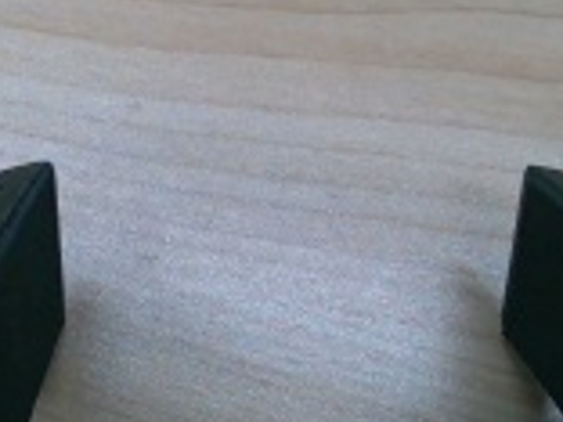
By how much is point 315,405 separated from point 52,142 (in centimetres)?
5.5

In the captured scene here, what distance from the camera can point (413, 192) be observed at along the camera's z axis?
0.117 m

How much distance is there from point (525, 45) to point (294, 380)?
2.73 inches

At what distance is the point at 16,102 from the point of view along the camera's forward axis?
4.70 inches

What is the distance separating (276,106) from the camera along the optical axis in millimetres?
122

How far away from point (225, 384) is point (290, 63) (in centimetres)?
5.3

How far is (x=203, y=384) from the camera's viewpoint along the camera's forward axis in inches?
3.96

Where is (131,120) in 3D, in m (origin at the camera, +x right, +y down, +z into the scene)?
(-0.023, -0.014, 0.119)

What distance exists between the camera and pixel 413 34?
0.431ft

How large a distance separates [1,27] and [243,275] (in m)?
0.060

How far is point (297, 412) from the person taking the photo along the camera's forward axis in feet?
0.328

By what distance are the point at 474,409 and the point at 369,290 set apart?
0.020 meters

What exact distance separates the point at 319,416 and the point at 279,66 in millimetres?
56

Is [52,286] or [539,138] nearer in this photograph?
[52,286]

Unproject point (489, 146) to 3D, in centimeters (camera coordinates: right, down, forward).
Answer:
(3.1, -1.0, 12.2)

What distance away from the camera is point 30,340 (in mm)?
79

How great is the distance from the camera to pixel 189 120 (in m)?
0.120

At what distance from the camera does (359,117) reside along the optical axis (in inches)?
4.82

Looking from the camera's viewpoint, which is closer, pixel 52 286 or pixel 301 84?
pixel 52 286

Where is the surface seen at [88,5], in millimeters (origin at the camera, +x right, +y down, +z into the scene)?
(-33, -35, 130)
